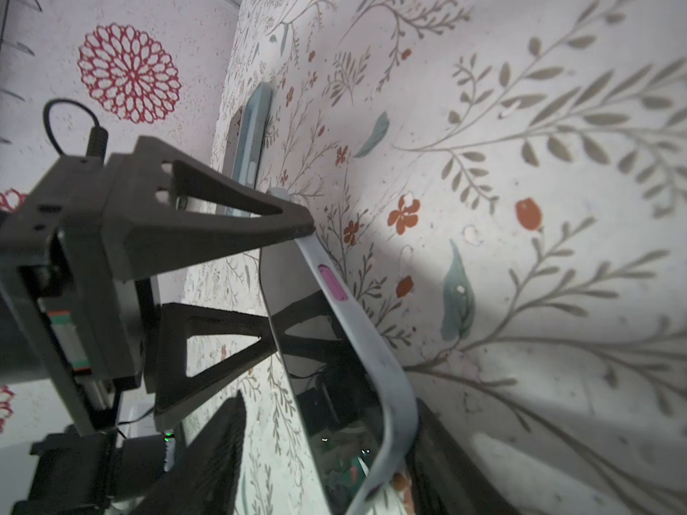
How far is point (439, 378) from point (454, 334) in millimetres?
15

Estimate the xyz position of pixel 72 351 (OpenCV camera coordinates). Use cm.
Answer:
(-10.1, 3.3, 10.1)

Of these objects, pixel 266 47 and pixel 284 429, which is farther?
pixel 266 47

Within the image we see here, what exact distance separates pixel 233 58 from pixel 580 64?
24.65 inches

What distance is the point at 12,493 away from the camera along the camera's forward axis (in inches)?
9.69

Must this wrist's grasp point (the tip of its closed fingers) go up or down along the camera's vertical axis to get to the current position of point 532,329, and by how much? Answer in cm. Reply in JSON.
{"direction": "up", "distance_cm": 3.1}

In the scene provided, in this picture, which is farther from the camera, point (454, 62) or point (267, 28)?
point (267, 28)

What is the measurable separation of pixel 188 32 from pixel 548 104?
29.63 inches

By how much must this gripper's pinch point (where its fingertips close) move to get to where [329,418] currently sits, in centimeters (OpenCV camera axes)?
(0.0, 1.0, 1.9)

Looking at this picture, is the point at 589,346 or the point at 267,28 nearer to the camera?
the point at 589,346

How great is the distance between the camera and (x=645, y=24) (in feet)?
0.244

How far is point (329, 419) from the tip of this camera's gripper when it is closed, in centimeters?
2.2

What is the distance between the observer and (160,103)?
573 mm

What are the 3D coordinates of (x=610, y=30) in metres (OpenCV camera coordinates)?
(0.070, -0.056, 0.080)

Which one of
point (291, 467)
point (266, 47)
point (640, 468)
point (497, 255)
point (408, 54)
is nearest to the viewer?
point (640, 468)

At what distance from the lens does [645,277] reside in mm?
68

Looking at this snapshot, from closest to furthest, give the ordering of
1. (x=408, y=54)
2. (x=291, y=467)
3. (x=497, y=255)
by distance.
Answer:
(x=497, y=255) → (x=408, y=54) → (x=291, y=467)

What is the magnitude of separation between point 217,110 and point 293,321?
2.143ft

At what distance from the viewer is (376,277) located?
0.436 feet

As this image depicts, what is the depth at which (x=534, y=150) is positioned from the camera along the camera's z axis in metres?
0.090

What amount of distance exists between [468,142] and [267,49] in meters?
0.348

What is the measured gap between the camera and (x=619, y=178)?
74mm

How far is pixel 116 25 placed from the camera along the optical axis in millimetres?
515

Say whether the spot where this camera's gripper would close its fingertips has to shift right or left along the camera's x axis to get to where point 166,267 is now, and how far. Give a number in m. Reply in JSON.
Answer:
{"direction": "left", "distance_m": 0.062}

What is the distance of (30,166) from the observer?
1.536 ft

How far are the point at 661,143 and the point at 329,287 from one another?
0.326ft

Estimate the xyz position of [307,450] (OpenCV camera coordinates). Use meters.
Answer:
(-0.020, 0.097, 0.155)
